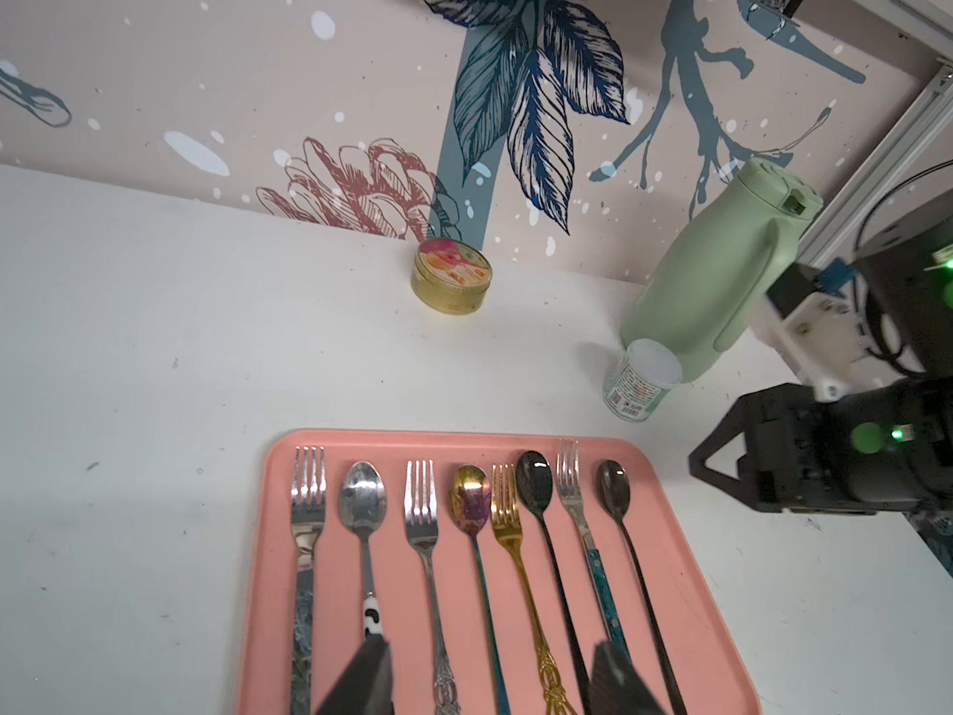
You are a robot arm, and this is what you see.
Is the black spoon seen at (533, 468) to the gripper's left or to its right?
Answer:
right
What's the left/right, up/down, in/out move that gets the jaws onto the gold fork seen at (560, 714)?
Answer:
right by 1.8 inches, down by 9.7 inches and forward by 5.2 inches
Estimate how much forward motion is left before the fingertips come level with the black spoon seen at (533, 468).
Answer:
11.5 inches
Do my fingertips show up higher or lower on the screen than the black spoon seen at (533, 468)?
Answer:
lower
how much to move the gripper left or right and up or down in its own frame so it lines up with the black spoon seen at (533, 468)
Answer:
right by 1.4 inches and down by 6.3 inches
